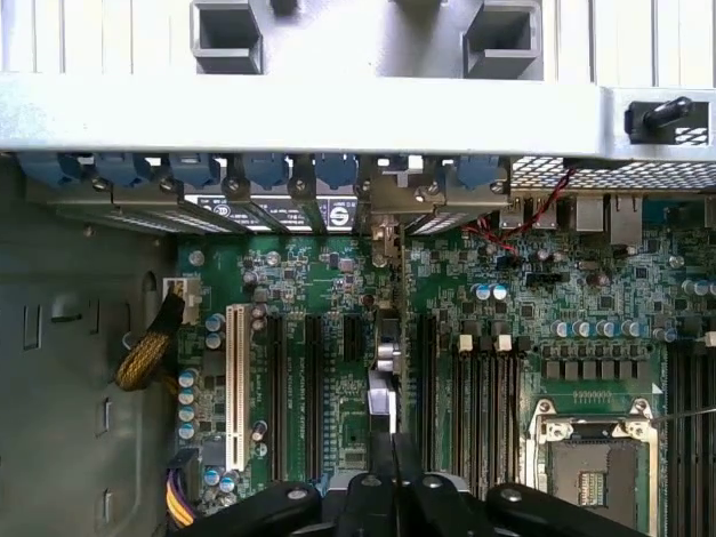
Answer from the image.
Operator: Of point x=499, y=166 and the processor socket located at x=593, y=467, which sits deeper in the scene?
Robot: The processor socket located at x=593, y=467.
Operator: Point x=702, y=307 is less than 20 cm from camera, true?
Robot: No.
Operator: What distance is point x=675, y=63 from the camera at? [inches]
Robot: 11.3 in.
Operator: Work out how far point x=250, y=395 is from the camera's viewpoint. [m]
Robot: 0.244 m.
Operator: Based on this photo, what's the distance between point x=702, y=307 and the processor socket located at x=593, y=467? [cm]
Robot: 11.1 cm.
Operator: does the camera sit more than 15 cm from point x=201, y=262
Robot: Yes.
